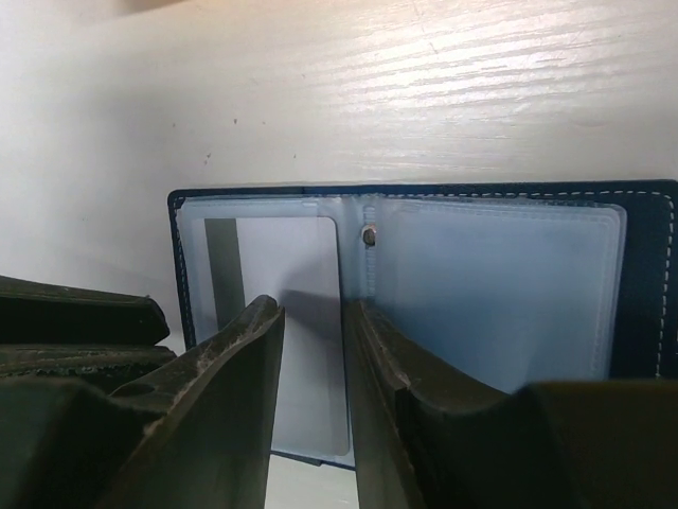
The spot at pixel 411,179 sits 139 mm from the camera.
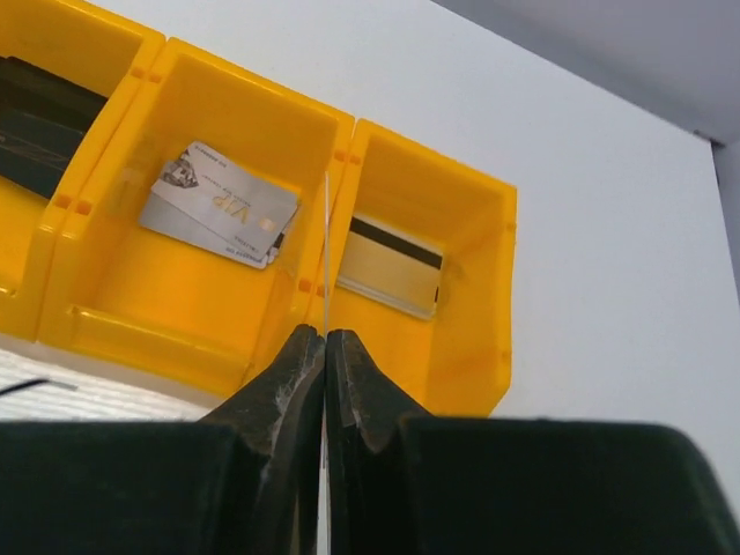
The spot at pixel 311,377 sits 98 mm from the camera.
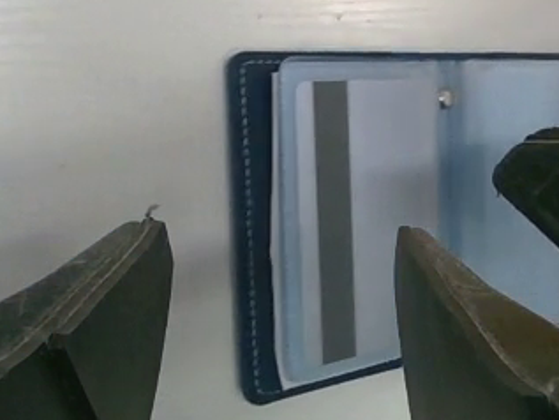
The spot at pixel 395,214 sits 246 mm from the camera.
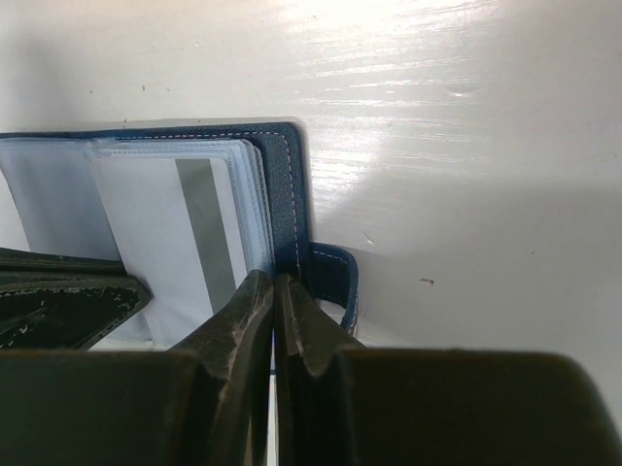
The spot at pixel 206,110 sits 140 mm from the camera.
